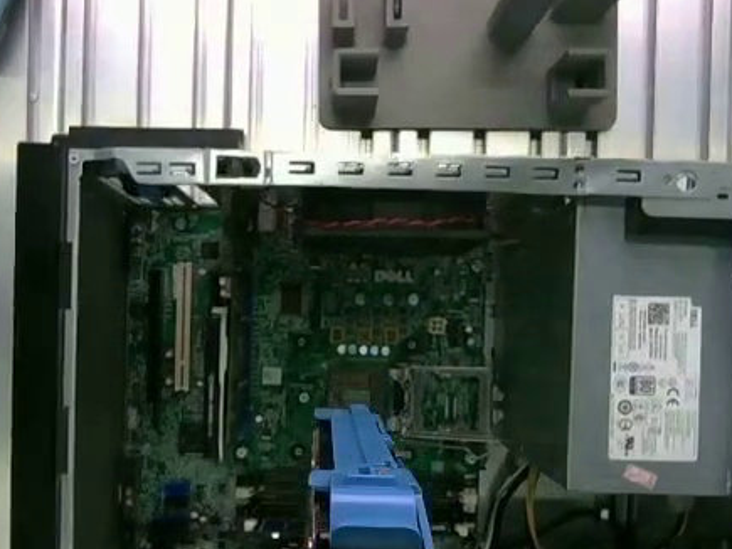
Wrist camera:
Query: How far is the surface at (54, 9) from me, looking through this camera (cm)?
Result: Depth: 47.7 centimeters.
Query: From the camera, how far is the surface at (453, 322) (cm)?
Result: Approximately 45.8 centimeters.
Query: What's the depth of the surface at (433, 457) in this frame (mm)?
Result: 453 millimeters from the camera.
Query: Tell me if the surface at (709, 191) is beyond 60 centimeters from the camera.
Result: No.
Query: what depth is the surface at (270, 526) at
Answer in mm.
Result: Close to 432 millimeters.
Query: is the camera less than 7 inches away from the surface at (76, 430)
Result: No.
